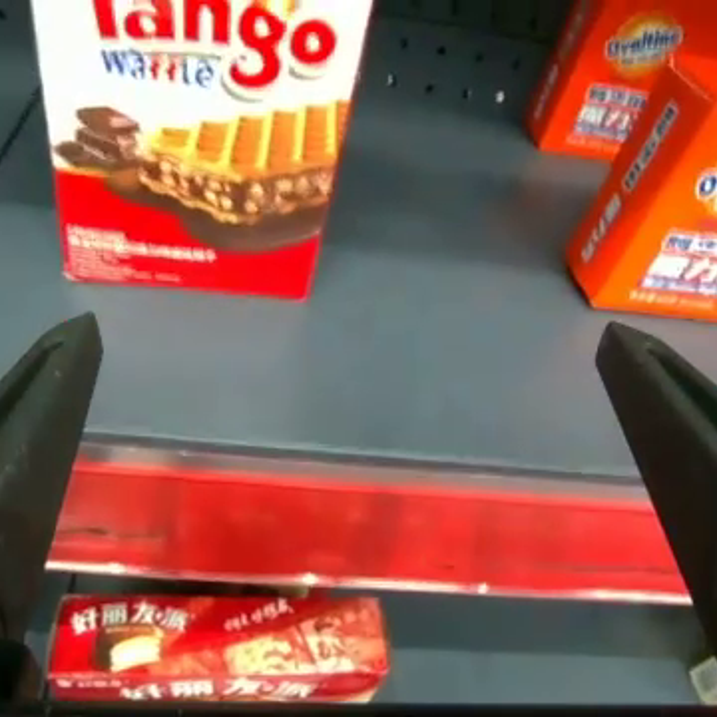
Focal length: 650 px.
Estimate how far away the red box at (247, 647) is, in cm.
48.6
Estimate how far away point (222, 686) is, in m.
0.47
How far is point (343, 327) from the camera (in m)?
0.27
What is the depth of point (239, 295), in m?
0.27
